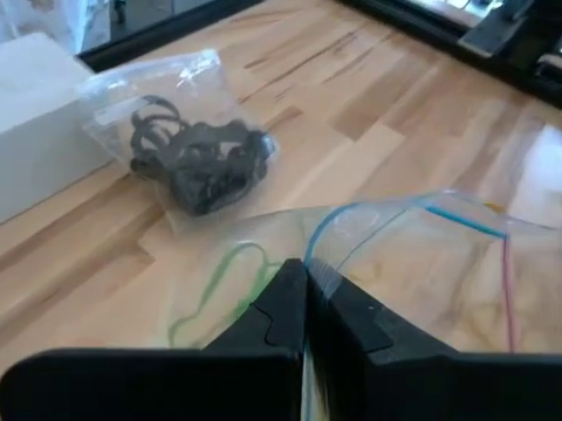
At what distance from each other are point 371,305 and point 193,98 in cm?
31.7

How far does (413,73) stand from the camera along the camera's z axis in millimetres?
535

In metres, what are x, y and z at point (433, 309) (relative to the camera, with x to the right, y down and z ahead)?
(0.125, 0.081, 0.316)

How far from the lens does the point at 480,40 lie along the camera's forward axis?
567 millimetres

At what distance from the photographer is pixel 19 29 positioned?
114.9cm

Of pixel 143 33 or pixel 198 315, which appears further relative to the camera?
pixel 143 33

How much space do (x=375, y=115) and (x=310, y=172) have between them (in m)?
0.136

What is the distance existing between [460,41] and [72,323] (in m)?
0.603

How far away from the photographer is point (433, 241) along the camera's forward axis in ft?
1.177

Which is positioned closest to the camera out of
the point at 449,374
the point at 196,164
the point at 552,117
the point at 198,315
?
the point at 449,374

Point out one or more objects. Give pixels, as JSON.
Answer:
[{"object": "clear plastic bag", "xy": [444, 269]}]

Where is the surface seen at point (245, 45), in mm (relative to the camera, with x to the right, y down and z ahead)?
(-49, -225, 513)

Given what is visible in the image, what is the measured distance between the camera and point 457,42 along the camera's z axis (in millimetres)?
564

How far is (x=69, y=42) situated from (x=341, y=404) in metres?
1.554

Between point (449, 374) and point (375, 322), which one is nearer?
point (449, 374)

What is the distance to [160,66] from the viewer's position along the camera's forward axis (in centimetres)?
33.8

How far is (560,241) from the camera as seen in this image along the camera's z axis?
386 millimetres

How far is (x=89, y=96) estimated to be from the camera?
28.3cm
